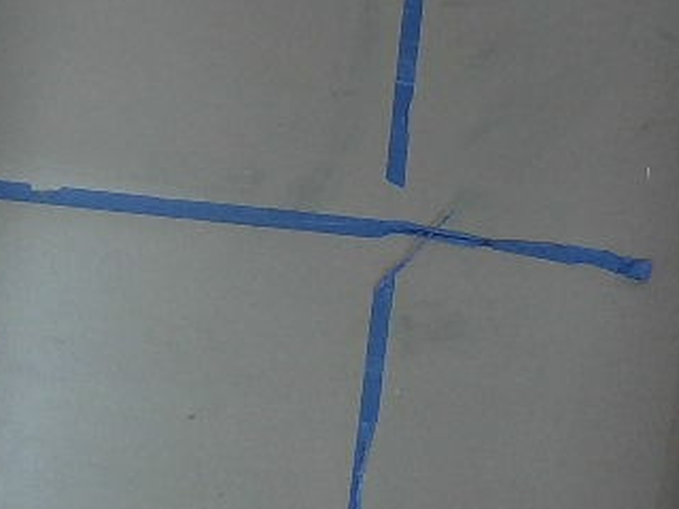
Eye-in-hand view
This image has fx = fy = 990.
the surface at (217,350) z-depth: 52 cm
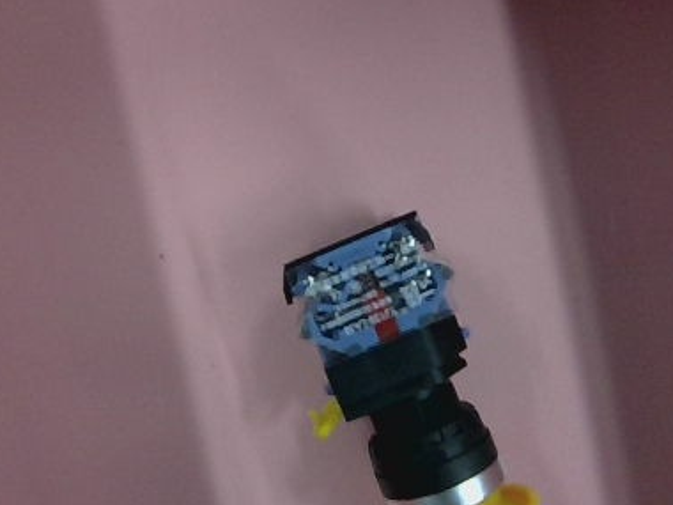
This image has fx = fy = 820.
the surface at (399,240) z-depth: 18 cm
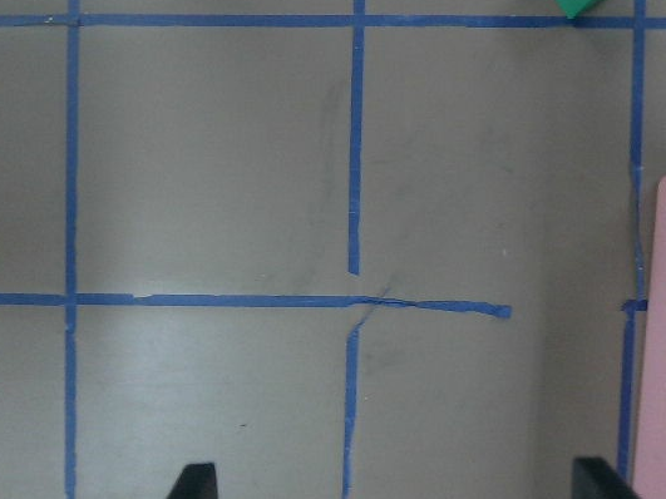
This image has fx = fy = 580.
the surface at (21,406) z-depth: 51 cm
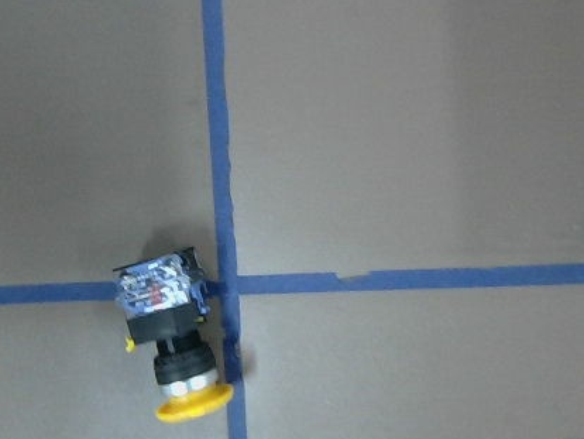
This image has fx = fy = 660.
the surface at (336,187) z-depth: 31 cm
